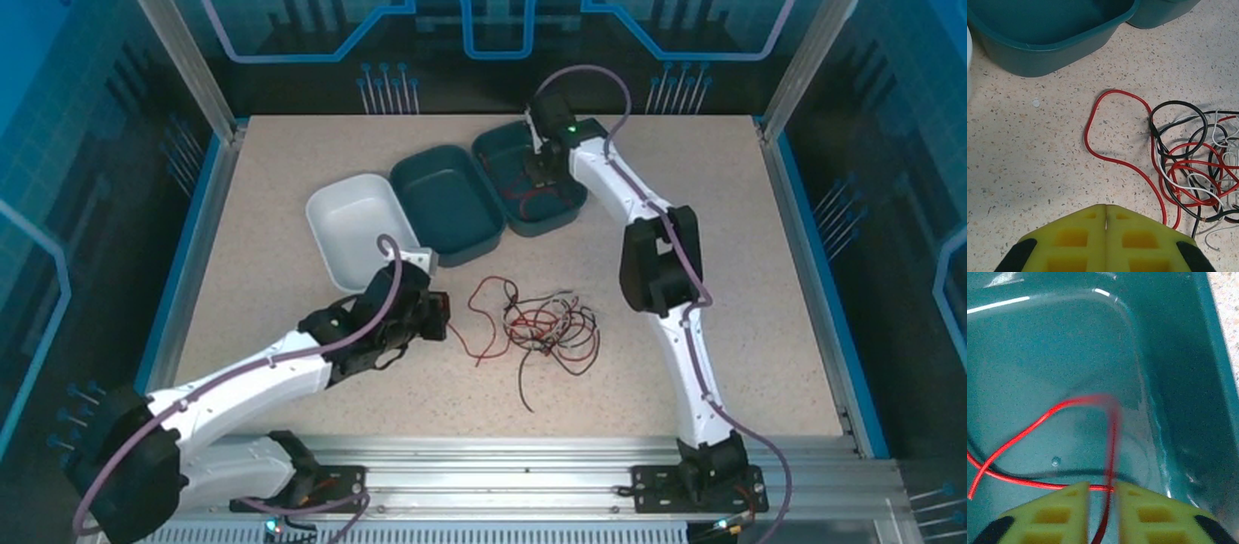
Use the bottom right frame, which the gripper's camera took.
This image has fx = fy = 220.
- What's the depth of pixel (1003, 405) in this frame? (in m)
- roughly 0.141 meters
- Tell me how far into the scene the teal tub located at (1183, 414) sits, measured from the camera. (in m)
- roughly 0.113 meters
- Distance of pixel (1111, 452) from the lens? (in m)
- roughly 0.139 meters
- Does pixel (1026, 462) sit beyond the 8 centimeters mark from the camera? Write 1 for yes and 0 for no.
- 1
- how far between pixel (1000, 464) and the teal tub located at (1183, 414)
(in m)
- roughly 0.113 meters
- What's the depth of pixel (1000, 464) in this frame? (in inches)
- roughly 5.4 inches
